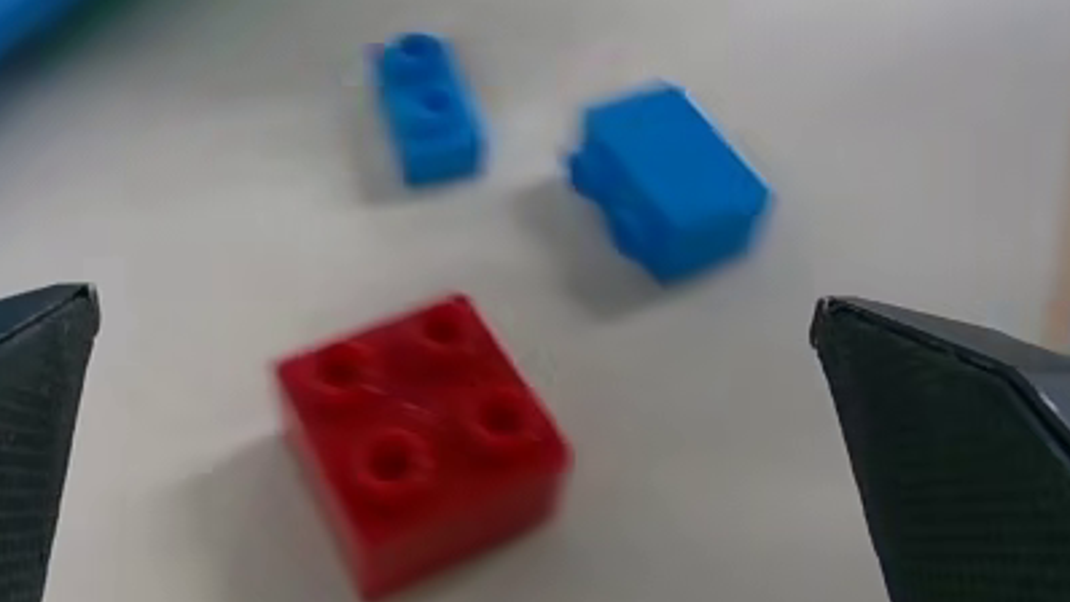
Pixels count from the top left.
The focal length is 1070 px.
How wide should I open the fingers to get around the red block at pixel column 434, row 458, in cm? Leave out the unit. 3.2
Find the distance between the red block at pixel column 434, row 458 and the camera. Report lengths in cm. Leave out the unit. 14.2
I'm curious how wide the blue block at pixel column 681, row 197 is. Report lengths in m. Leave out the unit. 0.036
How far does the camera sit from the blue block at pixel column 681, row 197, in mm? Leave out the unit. 181
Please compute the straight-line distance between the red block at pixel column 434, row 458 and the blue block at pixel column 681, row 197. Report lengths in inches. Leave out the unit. 2.7
